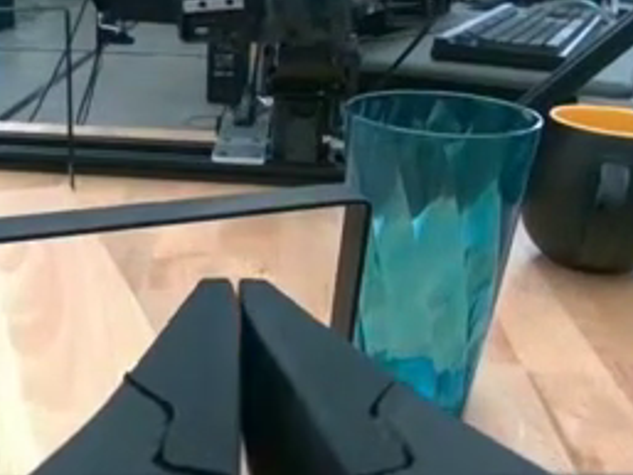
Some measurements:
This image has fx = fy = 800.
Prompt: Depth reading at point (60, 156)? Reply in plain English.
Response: From the lens, point (60, 156) is about 764 millimetres away.

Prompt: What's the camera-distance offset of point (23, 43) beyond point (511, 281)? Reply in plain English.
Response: The camera's distance to point (23, 43) is greater than its distance to point (511, 281) by 4217 millimetres.

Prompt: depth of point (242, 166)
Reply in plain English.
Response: The depth of point (242, 166) is 758 millimetres.

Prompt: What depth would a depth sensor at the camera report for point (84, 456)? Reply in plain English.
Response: Point (84, 456) appears at a camera distance of 60 millimetres.

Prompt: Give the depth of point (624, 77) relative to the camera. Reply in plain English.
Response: Point (624, 77) has a depth from the camera of 914 millimetres.

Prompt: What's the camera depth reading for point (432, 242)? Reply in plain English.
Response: The distance from the camera to point (432, 242) comes out to 375 millimetres.

